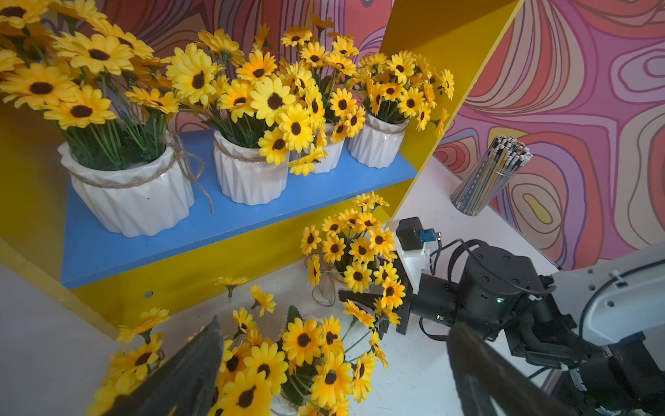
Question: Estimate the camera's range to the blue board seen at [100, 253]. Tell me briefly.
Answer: 22 cm or so.

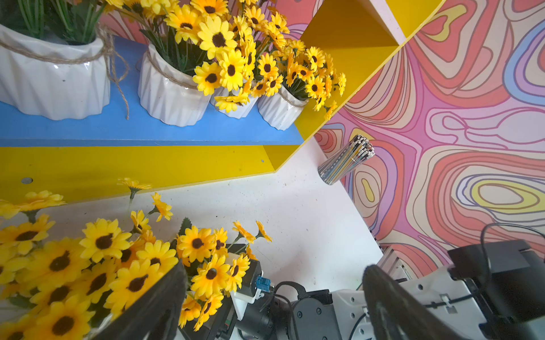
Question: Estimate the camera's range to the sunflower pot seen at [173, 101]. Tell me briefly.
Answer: 25 cm or so.

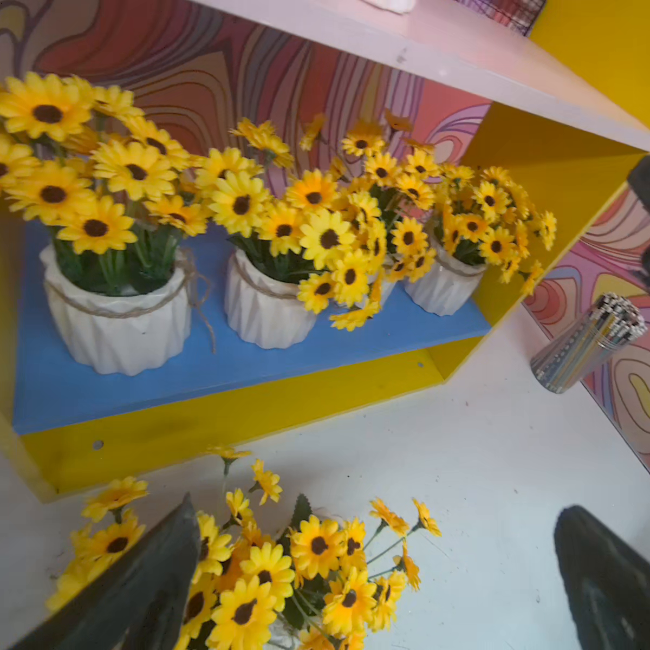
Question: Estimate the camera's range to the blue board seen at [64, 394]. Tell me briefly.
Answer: 26 cm or so.

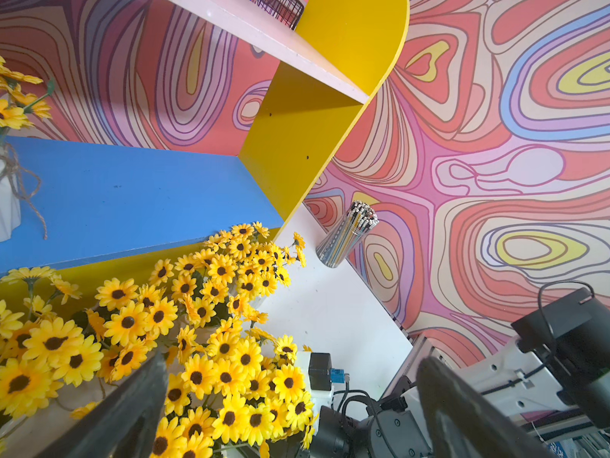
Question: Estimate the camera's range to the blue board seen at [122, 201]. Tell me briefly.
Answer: 35 cm or so.

